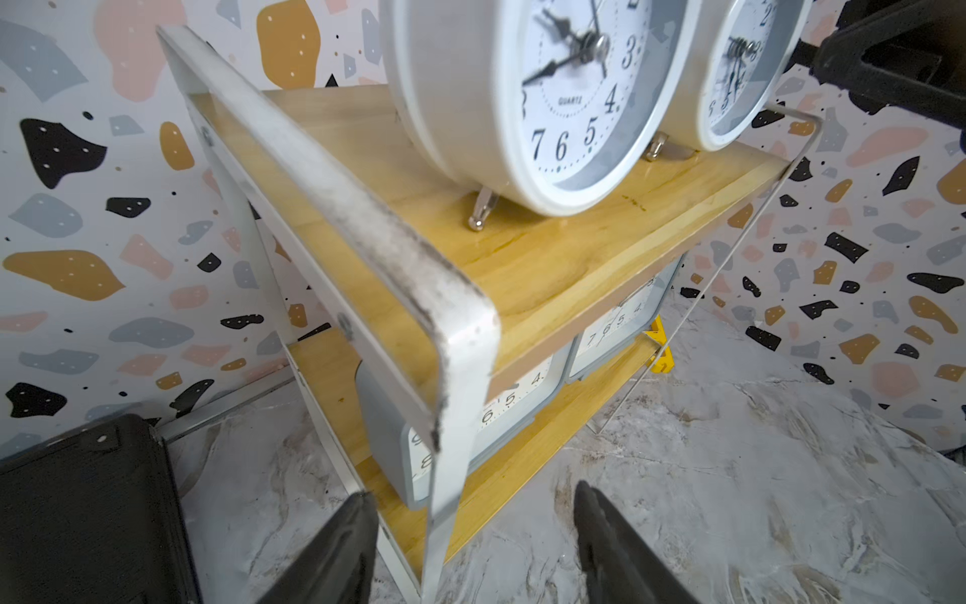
**Question:** If the end effector should aim straight at the black case located at 92,527, what in-plane move is needed?
**Answer:** The horizontal and vertical correction to target the black case located at 92,527 is 299 millimetres left and 168 millimetres down.

**Question:** Would the hand remain short of the black case located at 92,527 following a 230 millimetres forward move along its axis?
**Answer:** No.

